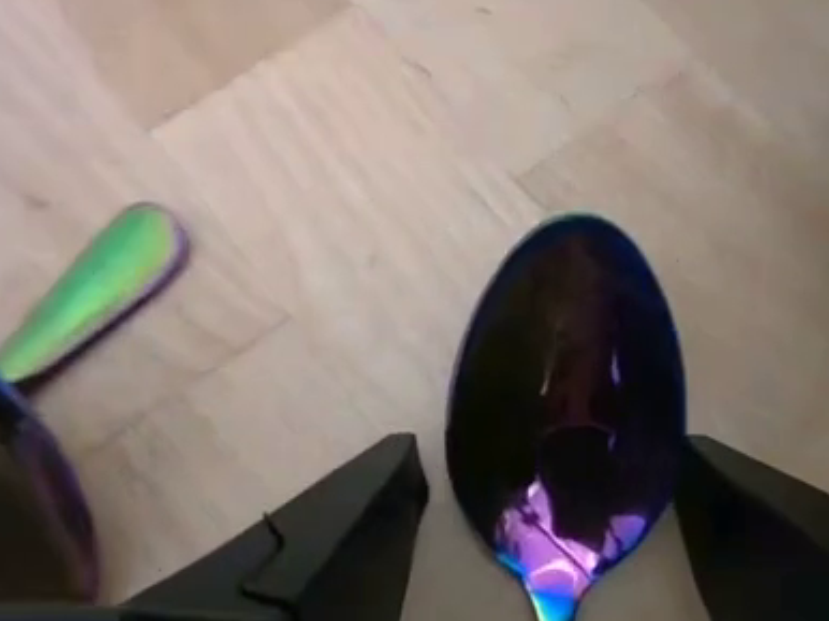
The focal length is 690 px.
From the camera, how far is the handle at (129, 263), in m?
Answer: 0.110
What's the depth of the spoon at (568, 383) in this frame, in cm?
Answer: 10.1
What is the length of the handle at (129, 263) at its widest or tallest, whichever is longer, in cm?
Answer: 3.5
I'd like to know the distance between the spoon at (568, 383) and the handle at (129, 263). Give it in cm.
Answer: 7.2
